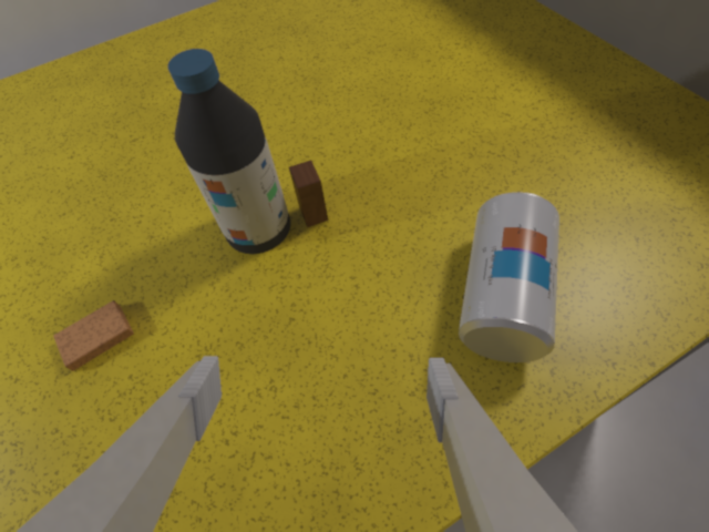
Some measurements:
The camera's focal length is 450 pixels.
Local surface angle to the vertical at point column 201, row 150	29 degrees
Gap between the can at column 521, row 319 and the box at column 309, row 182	0.14 metres
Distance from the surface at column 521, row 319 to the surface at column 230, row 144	0.23 metres
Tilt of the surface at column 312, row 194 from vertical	0 degrees
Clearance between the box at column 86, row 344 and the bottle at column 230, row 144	0.11 metres
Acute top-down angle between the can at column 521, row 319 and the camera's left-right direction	75 degrees
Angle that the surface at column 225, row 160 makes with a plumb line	2 degrees
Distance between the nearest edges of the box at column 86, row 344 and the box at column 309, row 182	0.18 metres
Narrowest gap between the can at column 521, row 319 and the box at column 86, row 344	0.27 metres
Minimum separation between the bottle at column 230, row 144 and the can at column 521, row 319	0.17 metres
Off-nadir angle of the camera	33 degrees
